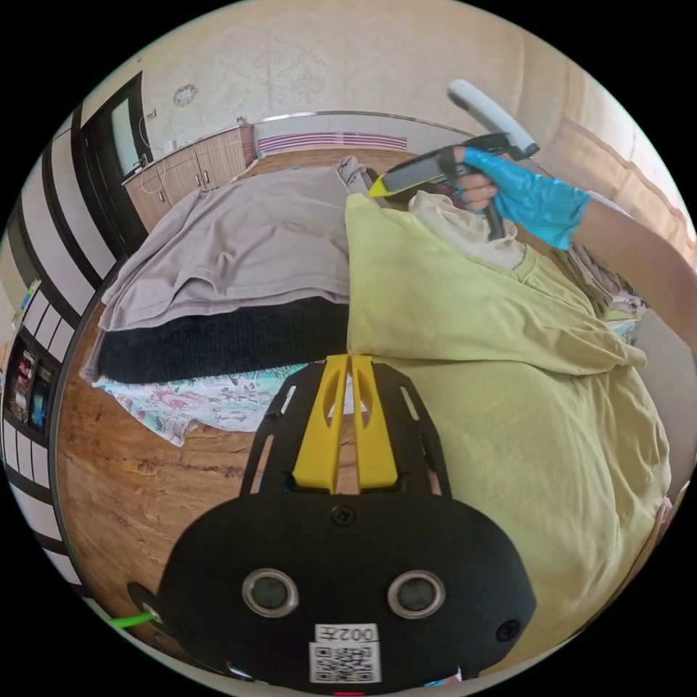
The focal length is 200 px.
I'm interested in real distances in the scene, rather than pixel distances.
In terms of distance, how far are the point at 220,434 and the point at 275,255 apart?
81.6 centimetres

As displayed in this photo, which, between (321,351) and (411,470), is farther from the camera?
(321,351)

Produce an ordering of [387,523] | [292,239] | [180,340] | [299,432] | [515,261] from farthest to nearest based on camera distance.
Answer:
1. [515,261]
2. [292,239]
3. [180,340]
4. [299,432]
5. [387,523]

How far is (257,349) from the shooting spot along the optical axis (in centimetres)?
23.5

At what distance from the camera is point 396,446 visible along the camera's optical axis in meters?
0.07

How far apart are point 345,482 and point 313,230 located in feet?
2.53

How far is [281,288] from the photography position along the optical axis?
23.5 cm

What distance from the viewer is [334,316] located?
23.7 centimetres

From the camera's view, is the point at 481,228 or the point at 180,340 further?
the point at 481,228

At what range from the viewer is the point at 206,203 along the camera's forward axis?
380mm

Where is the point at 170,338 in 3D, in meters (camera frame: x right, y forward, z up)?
(-0.251, 0.216, 0.022)

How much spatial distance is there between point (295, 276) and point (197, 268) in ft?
0.41

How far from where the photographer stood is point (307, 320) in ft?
0.77

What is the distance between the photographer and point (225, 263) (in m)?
0.23

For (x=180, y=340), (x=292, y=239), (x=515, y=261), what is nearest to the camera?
(x=180, y=340)

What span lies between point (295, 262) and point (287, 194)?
0.33 metres

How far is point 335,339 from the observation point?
0.781 feet

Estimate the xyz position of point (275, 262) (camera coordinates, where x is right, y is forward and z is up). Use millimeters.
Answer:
(-103, 249, 124)

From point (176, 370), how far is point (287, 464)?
27.5 cm

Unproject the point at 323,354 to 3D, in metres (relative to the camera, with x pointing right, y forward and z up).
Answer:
(-0.034, 0.238, 0.000)

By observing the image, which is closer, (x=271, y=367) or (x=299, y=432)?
(x=299, y=432)

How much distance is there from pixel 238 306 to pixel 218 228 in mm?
203

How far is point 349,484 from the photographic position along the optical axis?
66.3 centimetres
